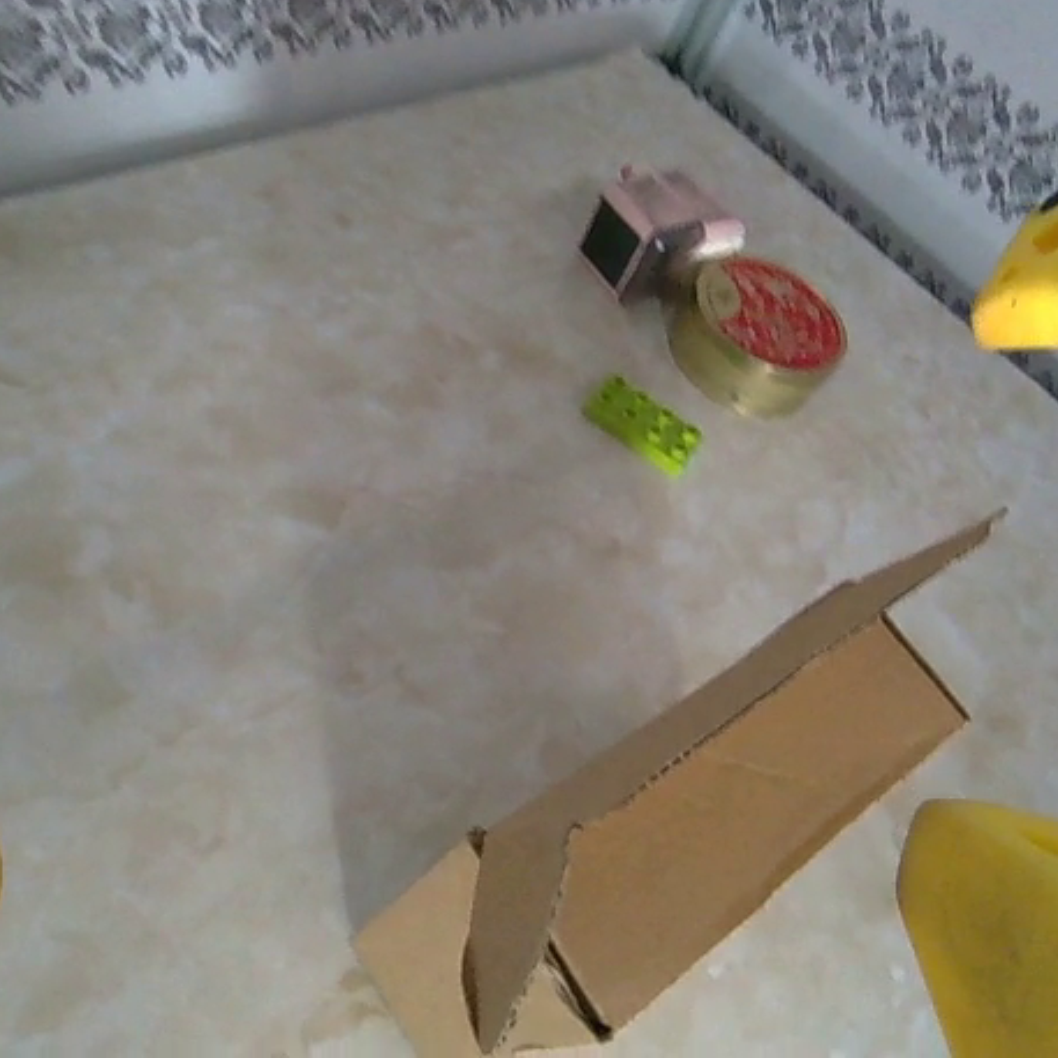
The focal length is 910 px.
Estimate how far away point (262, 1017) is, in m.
0.31
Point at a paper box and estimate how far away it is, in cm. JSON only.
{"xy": [526, 920], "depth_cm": 17.2}
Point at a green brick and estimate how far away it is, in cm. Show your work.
Pixel: (619, 408)
Edges: (596, 394), (690, 456)
Size in the image = sqrt((690 - 596)**2 + (456 - 394)**2) = 113 px
Real size ~ 6.1 cm
Depth = focal length * real size / size in the image = 910 * 6.1 / 113 = 49.1 cm
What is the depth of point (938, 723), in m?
0.26
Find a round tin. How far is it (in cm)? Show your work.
Pixel: (758, 339)
Edges: (693, 289), (816, 387)
Size in the image = sqrt((816 - 693)**2 + (387 - 289)**2) = 157 px
Real size ~ 9.0 cm
Depth = focal length * real size / size in the image = 910 * 9.0 / 157 = 52.2 cm
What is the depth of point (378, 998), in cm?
32.1
